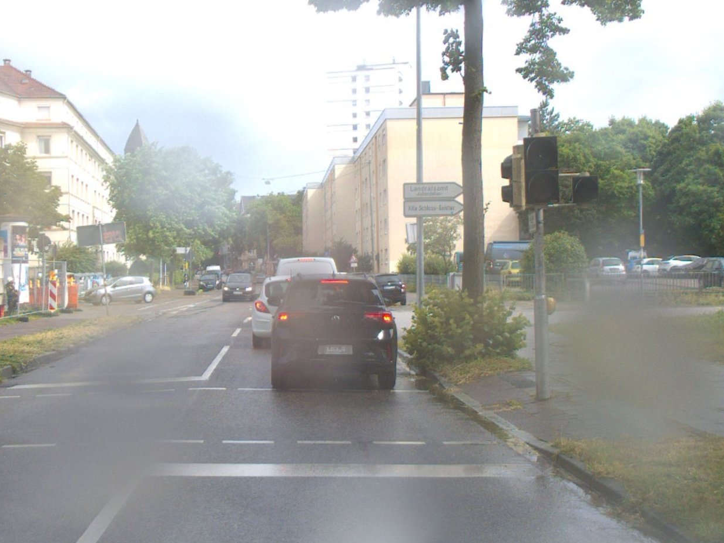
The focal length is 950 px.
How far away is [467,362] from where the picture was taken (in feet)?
48.5

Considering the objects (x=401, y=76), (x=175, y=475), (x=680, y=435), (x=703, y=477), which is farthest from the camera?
(x=401, y=76)

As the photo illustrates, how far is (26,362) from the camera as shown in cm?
1688

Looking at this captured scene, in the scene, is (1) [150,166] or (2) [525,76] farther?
(1) [150,166]

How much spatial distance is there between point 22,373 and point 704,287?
33811 mm

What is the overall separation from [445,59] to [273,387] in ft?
20.0

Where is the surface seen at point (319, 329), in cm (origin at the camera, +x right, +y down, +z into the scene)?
(-57, 75, 1285)

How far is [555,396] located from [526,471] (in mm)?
3696

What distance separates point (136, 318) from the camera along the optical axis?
31776mm

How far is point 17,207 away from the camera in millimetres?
44217

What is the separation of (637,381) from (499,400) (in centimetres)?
194

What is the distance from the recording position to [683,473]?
682 centimetres

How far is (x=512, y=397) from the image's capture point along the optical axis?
1166 centimetres

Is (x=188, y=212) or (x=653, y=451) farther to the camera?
(x=188, y=212)

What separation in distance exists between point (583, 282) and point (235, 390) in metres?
32.4

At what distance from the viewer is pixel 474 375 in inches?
542

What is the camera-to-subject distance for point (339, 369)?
42.2 feet

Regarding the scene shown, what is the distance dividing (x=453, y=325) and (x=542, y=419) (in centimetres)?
503

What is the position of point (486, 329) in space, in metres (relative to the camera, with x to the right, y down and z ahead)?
(1.95, 0.87, 15.08)

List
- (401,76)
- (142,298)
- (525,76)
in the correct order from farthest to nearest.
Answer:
(142,298) > (401,76) > (525,76)

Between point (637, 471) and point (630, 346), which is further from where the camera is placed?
point (630, 346)

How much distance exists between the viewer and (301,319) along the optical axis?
42.0ft

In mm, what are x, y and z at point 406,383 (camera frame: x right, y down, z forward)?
(632, 1514, 13560)
